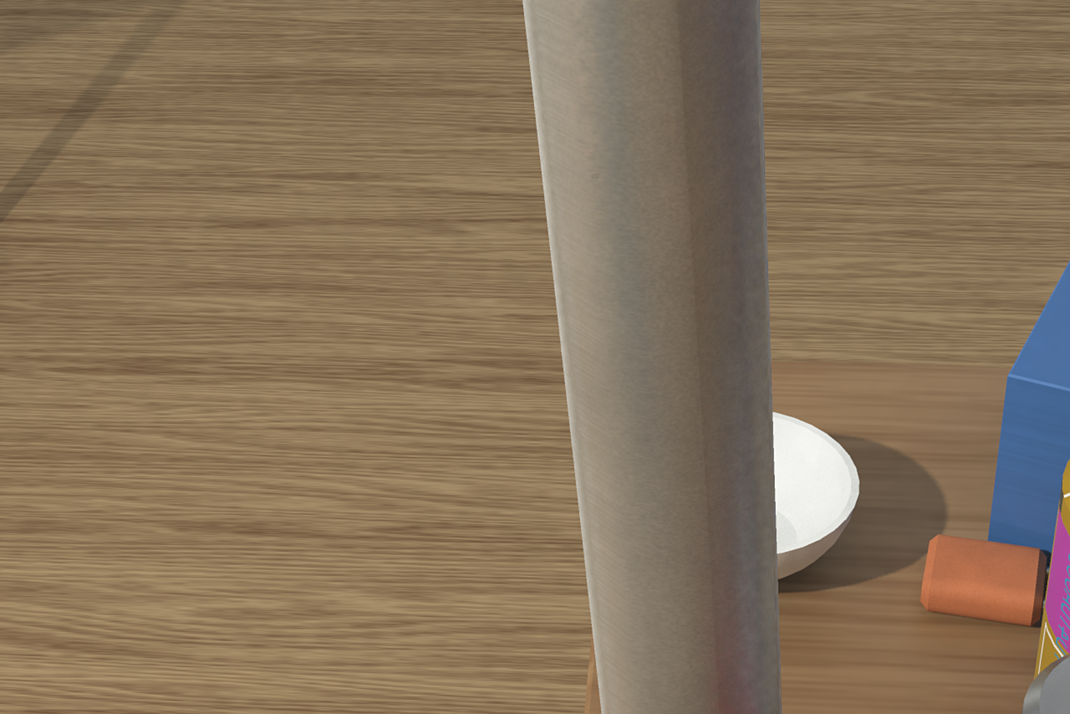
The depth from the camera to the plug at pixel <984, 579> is 0.79 m.
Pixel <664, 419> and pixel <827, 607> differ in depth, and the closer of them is pixel <664, 419>.
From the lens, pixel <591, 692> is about 0.77 m away.
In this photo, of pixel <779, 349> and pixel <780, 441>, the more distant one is pixel <779, 349>.
